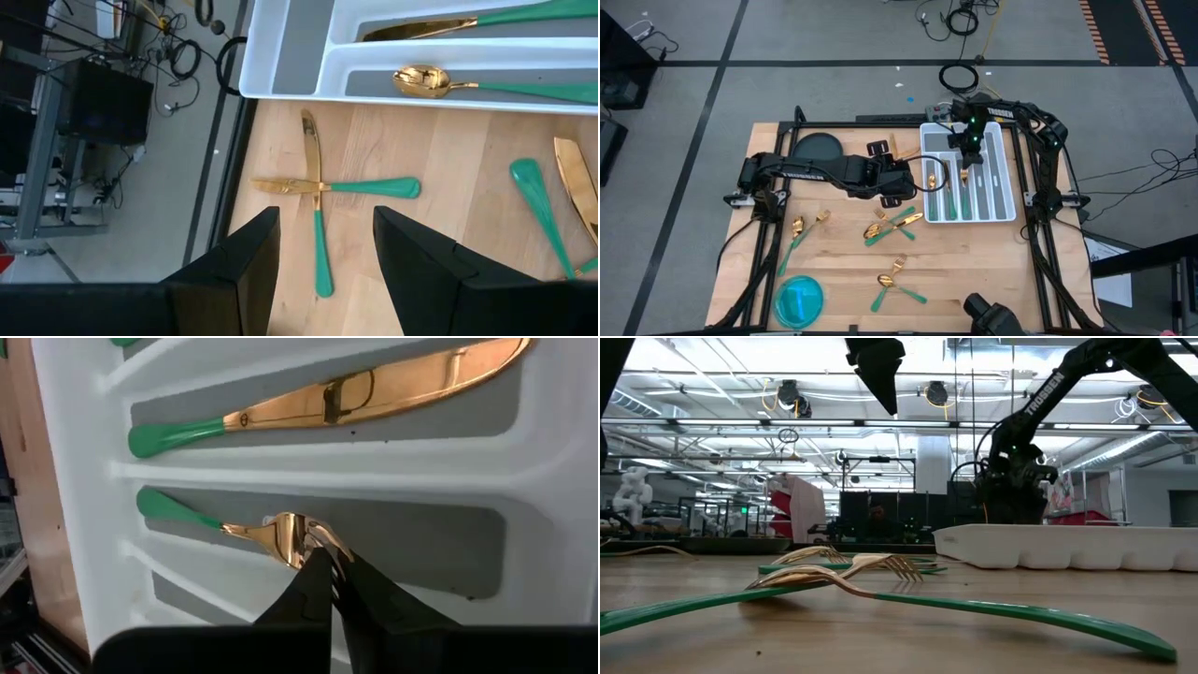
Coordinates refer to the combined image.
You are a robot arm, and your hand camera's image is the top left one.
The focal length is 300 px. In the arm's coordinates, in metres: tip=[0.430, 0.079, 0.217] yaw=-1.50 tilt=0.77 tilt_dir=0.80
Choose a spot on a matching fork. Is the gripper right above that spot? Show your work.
Matching fork: pixel (337, 187)
Going straight down, the gripper lands at: (438, 229)
Offset right in the image ~ -0.107 m
Offset up in the image ~ 0.049 m
Image right, in the arm's axes = (cos(yaw), sin(yaw)) = (cos(-1.50), sin(-1.50)) = (0.071, -0.997)
Image up, in the arm's axes = (-sin(yaw), cos(yaw)) = (0.997, 0.071)
Move = offset right * image right + offset up * image up = -0.107 * (0.071, -0.997) + 0.049 * (0.997, 0.071) = (0.041, 0.110) m
New position = tip + move = (0.430, 0.079) + (0.041, 0.110) = (0.471, 0.189) m
Length of the move = sqrt(0.041**2 + 0.110**2) = 0.117 m
Lined up (within 0.02 m)? 0.117 >= 0.02, so no
